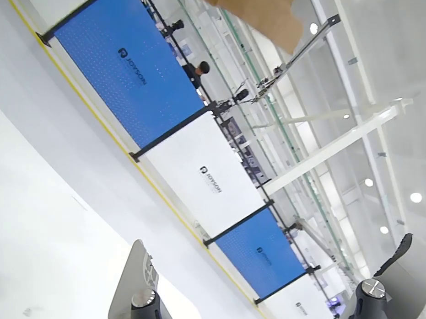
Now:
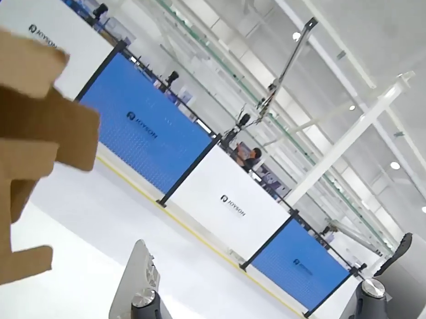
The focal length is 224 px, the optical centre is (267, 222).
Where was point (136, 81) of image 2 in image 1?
[138, 16]
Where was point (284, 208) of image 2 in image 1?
[261, 195]
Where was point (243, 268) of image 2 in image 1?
[206, 244]
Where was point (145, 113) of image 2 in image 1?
[139, 54]
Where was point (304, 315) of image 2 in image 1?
[255, 302]
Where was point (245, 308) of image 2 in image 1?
[200, 284]
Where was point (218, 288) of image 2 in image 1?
[177, 258]
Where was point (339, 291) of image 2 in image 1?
[293, 286]
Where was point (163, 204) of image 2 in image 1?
[136, 159]
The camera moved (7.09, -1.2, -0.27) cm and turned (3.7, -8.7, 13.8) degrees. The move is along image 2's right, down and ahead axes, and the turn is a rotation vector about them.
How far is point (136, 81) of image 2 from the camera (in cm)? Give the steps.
Same point in image 1: (138, 16)
Lens distortion: too large to triangulate
Depth: about 223.1 cm
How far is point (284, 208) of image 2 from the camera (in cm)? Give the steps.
Same point in image 1: (261, 195)
Lens distortion: small
With the camera's turn undone = (261, 195) rotated by (-3.7, 8.7, -13.8) degrees = (290, 207)
Disparity in x = 290 - 284 = 6 px, too small to triangulate
Depth: about 284.3 cm
